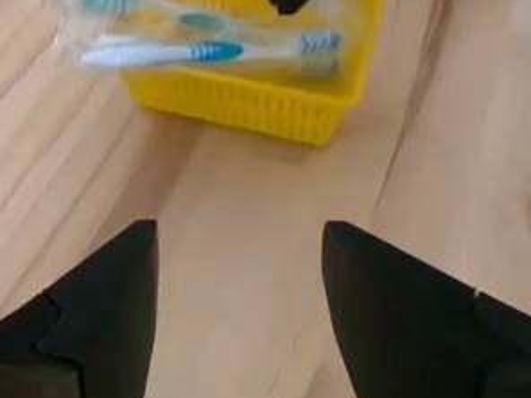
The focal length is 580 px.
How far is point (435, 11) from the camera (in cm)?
41.5
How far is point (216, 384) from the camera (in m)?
0.275
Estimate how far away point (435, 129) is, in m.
0.354
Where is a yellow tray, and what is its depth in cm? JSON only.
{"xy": [284, 106], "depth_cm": 32.7}
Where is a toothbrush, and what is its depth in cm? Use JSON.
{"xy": [121, 52], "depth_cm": 32.1}
